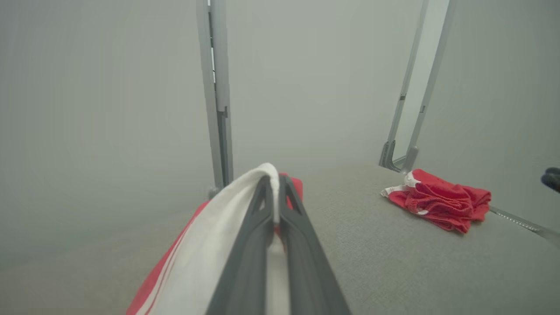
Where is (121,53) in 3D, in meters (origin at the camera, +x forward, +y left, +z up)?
(0.449, 0.341, 0.248)

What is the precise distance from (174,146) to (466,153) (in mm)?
1178

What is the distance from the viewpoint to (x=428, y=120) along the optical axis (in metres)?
1.037

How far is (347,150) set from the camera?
1.063 metres

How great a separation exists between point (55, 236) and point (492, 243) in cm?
91.4

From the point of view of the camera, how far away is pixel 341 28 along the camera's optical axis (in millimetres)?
757

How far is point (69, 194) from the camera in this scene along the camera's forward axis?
0.482 meters

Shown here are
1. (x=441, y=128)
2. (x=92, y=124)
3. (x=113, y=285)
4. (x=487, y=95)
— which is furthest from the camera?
(x=441, y=128)

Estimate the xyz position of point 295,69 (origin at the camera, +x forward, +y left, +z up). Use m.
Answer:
(0.720, -0.052, 0.330)

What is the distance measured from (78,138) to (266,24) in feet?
1.809

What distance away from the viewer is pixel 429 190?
15.86 inches

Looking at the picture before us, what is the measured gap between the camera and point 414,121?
1138 millimetres

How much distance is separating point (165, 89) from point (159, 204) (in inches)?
12.74

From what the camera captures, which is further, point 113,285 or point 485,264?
point 485,264

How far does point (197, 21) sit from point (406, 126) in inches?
44.92

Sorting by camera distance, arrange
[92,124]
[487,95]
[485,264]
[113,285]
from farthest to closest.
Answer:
1. [487,95]
2. [92,124]
3. [485,264]
4. [113,285]

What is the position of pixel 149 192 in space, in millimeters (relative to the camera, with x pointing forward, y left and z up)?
(591, 362, -70)

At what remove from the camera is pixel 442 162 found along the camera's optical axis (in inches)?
40.50

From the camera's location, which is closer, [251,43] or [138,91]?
[138,91]

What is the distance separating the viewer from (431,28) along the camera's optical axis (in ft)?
3.168

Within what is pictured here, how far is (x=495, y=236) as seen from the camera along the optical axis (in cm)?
36.3

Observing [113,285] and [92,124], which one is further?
[92,124]

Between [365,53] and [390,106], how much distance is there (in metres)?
0.376
